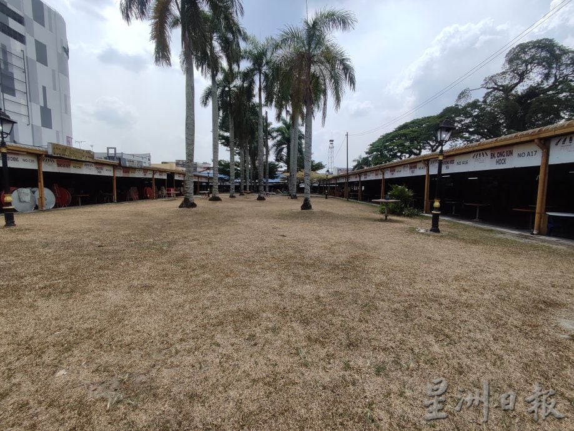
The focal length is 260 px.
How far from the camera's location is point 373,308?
290cm

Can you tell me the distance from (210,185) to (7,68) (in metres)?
31.5

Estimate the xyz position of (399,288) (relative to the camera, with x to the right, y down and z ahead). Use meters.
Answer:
(1.49, 0.96, 3.47)

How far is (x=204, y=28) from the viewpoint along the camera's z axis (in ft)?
42.0

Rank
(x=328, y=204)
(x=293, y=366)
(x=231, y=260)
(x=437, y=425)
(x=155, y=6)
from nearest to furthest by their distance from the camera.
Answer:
1. (x=437, y=425)
2. (x=293, y=366)
3. (x=231, y=260)
4. (x=155, y=6)
5. (x=328, y=204)

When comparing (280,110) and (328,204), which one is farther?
(328,204)

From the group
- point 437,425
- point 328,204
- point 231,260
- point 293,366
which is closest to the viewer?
point 437,425

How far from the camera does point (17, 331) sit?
2338 millimetres

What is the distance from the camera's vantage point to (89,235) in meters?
6.46

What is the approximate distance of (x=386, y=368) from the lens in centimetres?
198

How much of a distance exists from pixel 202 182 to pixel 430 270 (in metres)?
32.5

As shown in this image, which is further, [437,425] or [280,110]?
[280,110]

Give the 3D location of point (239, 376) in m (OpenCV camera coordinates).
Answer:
(-0.34, 1.15, 1.88)

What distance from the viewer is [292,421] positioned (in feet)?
5.00

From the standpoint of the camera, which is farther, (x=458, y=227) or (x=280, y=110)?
(x=280, y=110)

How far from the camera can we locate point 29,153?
36.7 feet

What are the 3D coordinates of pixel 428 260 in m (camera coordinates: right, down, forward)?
(2.57, 0.82, 4.77)

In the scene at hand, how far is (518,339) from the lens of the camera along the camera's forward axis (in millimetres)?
2357

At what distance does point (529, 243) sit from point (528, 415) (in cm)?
650

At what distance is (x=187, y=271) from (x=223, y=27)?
52.8 ft

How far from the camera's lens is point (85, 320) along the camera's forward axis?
2.55 meters

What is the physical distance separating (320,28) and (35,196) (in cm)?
1532

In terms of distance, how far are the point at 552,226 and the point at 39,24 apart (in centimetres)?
6695
